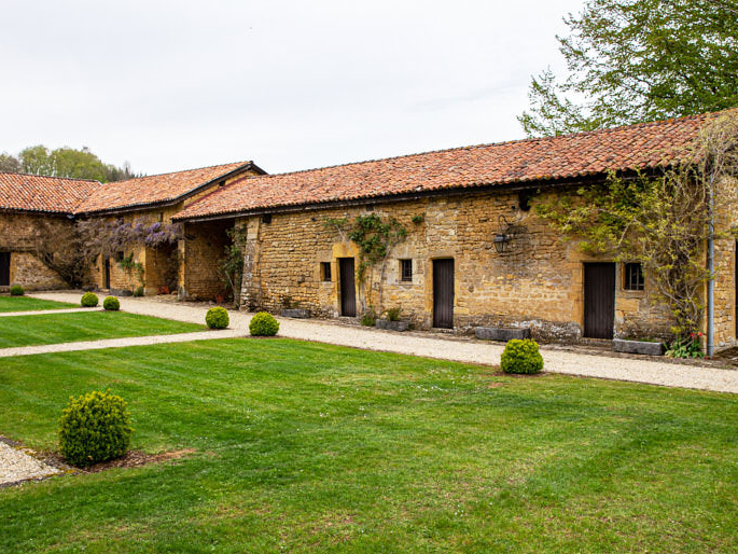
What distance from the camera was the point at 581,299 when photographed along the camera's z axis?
1288 centimetres

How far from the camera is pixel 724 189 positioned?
11626 mm

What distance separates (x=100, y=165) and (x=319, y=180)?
41.7 meters

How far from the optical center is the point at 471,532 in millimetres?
4070

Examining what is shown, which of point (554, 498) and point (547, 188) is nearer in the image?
point (554, 498)

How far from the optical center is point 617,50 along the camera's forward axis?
66.7 feet

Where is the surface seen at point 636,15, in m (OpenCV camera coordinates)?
(9.04, -8.86, 19.88)

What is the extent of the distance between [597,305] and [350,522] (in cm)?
1019

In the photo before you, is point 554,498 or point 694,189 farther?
point 694,189

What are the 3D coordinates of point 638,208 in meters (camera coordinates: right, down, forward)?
(5.22, -1.34, 11.55)

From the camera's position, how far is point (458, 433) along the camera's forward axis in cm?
633

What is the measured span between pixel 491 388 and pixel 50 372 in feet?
22.7

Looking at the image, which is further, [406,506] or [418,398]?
[418,398]

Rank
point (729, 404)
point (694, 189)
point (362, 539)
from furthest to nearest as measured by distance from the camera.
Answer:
1. point (694, 189)
2. point (729, 404)
3. point (362, 539)

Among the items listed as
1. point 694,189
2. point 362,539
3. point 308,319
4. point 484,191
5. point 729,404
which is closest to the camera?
point 362,539

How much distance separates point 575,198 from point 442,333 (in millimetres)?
4667

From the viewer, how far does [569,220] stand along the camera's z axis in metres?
12.4

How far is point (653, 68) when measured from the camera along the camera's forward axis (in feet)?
62.2

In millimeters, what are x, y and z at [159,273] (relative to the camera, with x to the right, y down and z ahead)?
(-9087, -184, 25833)

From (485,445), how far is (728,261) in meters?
9.07

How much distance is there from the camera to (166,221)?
24.7m

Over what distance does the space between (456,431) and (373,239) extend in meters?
10.3

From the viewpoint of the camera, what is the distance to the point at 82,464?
5.44 m
